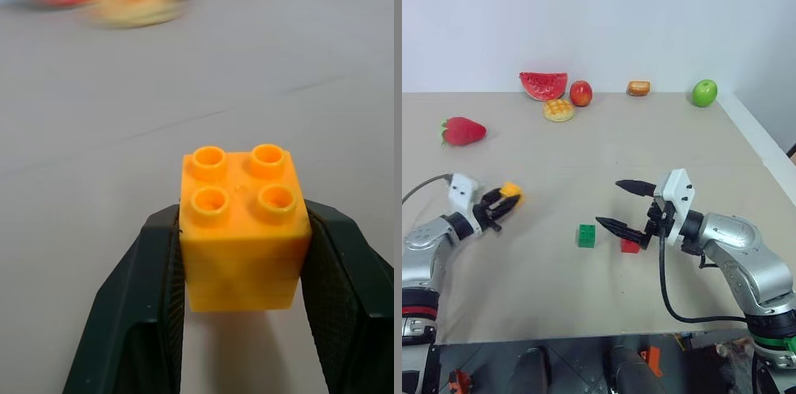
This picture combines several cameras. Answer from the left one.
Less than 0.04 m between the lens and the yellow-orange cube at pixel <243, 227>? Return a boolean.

false

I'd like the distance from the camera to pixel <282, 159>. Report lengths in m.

0.088 m

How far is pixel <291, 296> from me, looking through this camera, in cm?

9.8 cm

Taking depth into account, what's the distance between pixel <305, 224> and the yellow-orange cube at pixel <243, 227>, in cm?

1.5 cm

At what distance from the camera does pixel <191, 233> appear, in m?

0.078 m

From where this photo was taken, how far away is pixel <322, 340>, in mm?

75 mm

